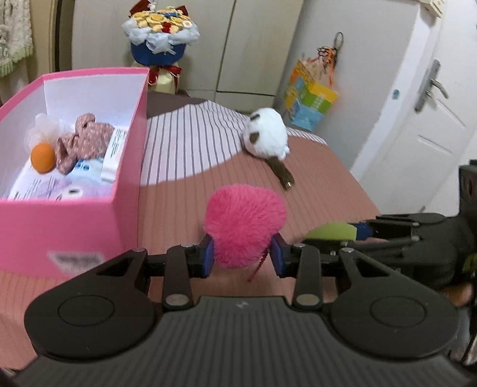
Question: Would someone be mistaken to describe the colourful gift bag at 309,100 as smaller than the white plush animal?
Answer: Yes.

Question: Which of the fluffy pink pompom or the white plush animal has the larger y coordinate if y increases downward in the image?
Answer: The fluffy pink pompom.

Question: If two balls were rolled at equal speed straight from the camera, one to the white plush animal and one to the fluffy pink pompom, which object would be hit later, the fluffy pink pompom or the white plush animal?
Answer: The white plush animal.

